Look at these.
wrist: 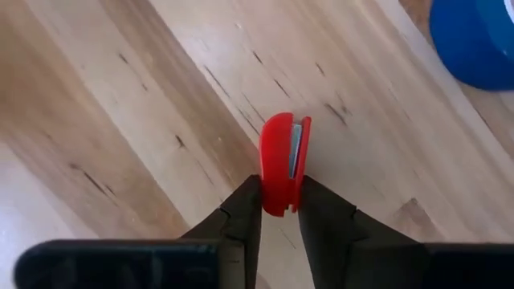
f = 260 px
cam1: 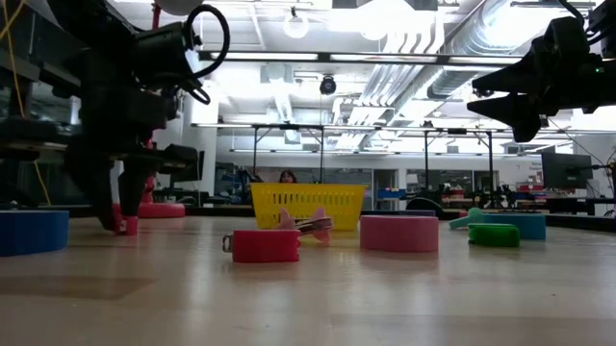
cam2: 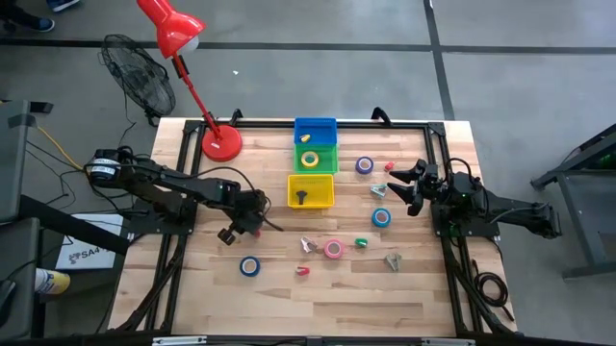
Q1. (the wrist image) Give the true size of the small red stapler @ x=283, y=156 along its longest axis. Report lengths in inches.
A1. 1.6

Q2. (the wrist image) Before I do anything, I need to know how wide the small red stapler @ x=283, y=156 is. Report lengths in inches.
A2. 0.7

